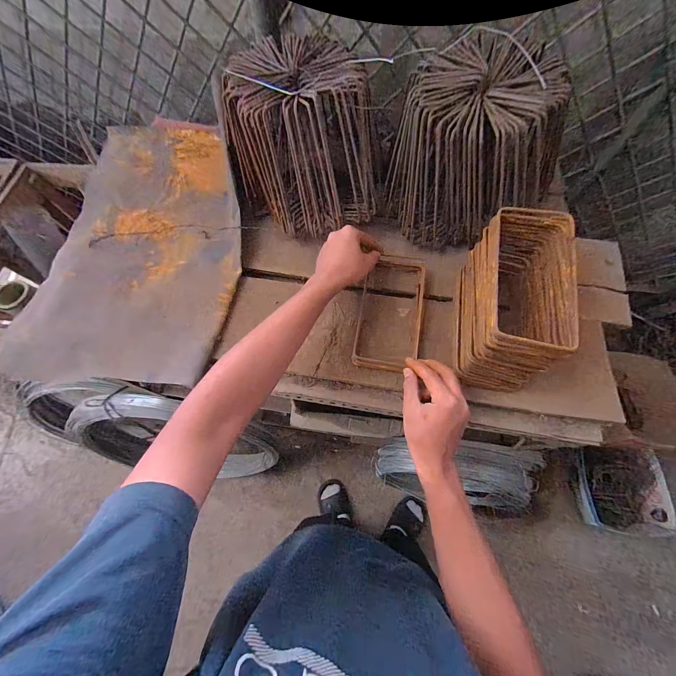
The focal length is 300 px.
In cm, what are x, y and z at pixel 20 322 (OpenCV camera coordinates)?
(-52.8, -2.6, 50.0)

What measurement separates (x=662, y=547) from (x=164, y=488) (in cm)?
181.8

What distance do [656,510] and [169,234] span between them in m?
1.889

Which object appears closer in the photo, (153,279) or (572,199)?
(153,279)

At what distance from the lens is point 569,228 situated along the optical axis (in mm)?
400

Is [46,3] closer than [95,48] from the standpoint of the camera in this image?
Yes

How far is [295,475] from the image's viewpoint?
1.335 meters

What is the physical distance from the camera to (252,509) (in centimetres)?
127.3

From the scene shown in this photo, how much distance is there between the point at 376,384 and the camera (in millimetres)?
475

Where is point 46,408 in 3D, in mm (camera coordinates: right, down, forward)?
(-1015, 245, 1048)

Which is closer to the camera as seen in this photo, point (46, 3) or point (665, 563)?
point (46, 3)

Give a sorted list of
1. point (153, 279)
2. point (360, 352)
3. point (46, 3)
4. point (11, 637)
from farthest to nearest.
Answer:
point (46, 3)
point (153, 279)
point (360, 352)
point (11, 637)

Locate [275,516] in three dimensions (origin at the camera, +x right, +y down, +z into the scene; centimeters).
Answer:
(-26.5, 75.6, 127.7)

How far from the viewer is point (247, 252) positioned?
0.554m

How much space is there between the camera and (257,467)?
132.0 cm

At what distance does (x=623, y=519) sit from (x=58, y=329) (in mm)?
1865

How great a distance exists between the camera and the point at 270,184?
1.706 feet

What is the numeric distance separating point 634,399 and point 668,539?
54.8 centimetres

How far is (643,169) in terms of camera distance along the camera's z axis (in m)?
0.803

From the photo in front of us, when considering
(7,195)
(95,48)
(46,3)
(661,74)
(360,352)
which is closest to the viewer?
(360,352)

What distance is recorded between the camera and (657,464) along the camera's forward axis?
1161 millimetres

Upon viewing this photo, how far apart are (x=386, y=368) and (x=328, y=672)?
327mm

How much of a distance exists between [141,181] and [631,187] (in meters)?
1.270
